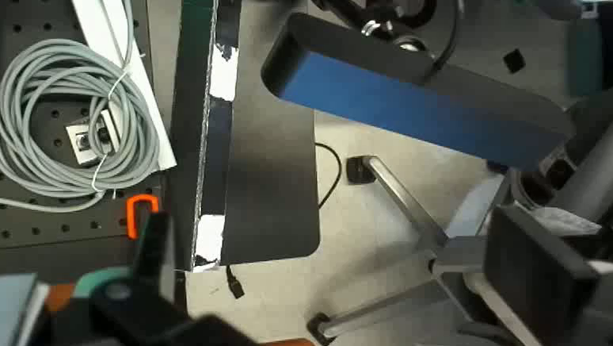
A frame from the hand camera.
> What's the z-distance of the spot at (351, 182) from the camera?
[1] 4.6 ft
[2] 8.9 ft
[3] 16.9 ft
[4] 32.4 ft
1
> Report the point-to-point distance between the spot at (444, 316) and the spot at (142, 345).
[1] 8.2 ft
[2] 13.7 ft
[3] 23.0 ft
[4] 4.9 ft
4
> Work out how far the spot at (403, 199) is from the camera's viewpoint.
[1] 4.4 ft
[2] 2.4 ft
1
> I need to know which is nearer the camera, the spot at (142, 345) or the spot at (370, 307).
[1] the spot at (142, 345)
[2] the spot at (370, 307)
1
